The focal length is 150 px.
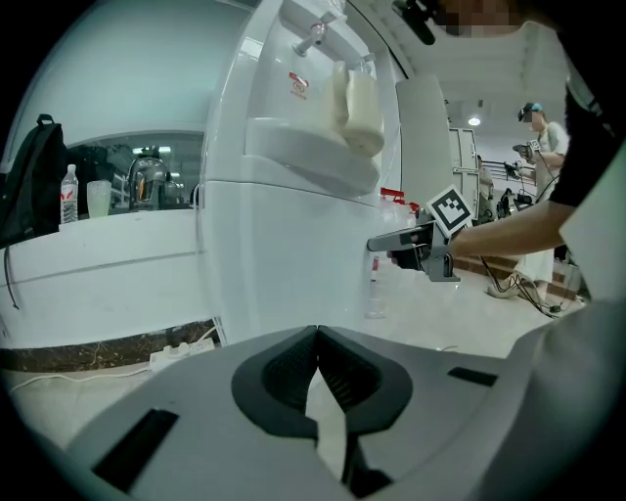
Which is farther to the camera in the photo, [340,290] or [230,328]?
[340,290]

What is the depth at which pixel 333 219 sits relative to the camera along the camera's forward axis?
0.19 m

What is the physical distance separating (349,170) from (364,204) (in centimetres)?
8.3

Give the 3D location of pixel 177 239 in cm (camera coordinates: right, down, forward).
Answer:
(-32.2, -2.9, 27.2)

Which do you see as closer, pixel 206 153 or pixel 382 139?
pixel 206 153

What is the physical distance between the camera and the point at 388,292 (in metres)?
0.56

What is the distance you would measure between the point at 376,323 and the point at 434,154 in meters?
1.30

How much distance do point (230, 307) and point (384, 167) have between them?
4.972ft

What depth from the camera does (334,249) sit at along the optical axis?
20.3cm

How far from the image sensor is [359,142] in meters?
0.13

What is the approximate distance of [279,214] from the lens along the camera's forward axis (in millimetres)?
135

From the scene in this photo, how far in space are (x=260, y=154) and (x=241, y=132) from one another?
0.03m

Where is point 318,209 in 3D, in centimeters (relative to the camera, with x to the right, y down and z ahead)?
(0.3, -4.9, 16.8)

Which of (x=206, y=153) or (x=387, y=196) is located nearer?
(x=206, y=153)

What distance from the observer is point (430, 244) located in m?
0.22

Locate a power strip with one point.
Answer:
[183,347]

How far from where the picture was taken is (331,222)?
0.617ft

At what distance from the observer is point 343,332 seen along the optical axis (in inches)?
3.71
